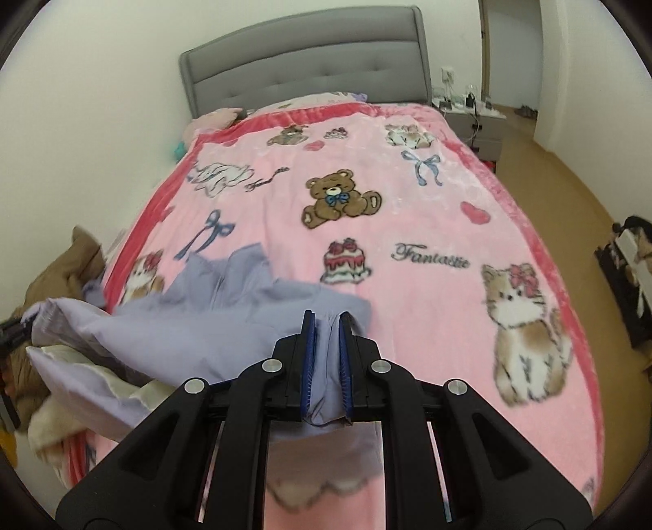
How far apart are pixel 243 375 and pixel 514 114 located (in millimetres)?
3870

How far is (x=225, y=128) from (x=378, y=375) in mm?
1441

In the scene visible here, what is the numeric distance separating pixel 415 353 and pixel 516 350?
7.28 inches

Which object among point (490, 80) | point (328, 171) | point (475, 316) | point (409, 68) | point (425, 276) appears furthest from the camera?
point (490, 80)

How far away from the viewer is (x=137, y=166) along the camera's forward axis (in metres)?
0.942

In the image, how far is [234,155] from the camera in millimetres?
940

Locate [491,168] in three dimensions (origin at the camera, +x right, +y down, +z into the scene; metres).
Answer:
(1.114, -0.602, 1.339)

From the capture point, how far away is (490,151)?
125.5 centimetres

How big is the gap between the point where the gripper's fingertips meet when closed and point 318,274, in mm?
334

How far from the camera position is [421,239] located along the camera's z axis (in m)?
0.482

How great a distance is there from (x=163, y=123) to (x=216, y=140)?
448 mm

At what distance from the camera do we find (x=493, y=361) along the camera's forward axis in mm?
304

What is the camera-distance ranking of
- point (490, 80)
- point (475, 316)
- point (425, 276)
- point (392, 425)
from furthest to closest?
point (490, 80), point (425, 276), point (475, 316), point (392, 425)

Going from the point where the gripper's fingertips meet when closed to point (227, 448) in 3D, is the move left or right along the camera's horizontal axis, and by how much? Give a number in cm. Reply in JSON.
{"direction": "left", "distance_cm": 2.5}

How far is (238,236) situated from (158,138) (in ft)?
3.544

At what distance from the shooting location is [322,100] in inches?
43.62

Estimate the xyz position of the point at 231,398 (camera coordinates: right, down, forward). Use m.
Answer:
(-0.028, 0.042, 0.062)

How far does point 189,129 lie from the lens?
1.181 m

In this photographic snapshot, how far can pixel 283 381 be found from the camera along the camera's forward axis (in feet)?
0.250

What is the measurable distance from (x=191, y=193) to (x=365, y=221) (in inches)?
25.15

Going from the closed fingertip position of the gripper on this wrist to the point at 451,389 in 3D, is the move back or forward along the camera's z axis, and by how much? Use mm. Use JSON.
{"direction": "back", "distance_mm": 65}

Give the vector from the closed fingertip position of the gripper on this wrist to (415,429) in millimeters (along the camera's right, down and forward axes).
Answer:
(22, 8, -78)

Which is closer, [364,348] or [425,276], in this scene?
[364,348]

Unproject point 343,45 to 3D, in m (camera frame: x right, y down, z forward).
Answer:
(0.108, -1.226, 1.059)

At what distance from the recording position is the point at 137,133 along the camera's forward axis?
0.906 meters

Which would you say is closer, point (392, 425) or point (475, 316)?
point (392, 425)

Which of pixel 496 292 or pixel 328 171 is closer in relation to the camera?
pixel 496 292
